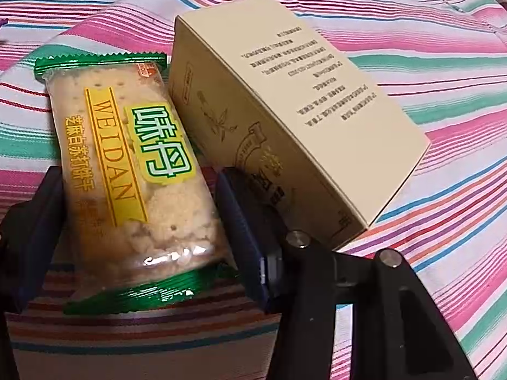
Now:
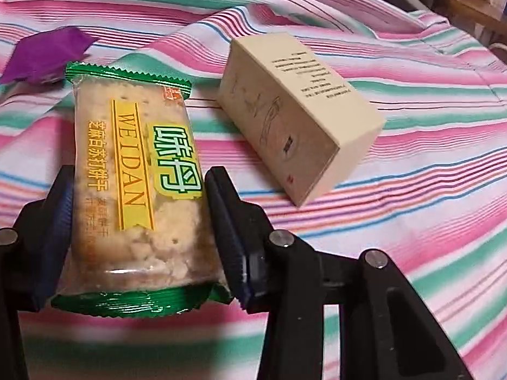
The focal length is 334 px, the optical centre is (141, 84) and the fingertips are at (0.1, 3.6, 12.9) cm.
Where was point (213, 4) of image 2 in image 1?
out of view
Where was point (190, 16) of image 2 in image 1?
out of view
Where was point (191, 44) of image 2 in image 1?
[139, 16]
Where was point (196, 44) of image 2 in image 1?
[145, 16]
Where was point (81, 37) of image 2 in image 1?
out of view
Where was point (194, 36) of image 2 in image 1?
[144, 4]
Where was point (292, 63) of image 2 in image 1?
[281, 54]
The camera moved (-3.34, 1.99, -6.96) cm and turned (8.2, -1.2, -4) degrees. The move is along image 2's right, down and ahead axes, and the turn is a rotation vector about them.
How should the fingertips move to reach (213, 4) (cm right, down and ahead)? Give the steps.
In image 1: out of view, so can't triangulate
Depth ≈ 29.2 cm
Right of the camera ≈ 6.5 cm
Down from the camera ≈ -7.3 cm
From the fingertips = (right, down, depth) - fingertips = (6.5, -7.3, 29.2) - (0.1, 3.6, 12.9) = (6.4, -10.9, 16.3) cm
Between the fingers? no
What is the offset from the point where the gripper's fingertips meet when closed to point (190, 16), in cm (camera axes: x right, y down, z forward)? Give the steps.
In image 1: out of view, so can't triangulate
Depth ≈ 29.7 cm
Right of the camera ≈ 4.4 cm
Down from the camera ≈ -6.2 cm
From the fingertips = (right, down, depth) - fingertips = (4.4, -6.2, 29.7) - (0.1, 3.6, 12.9) = (4.3, -9.8, 16.8) cm
Between the fingers? no
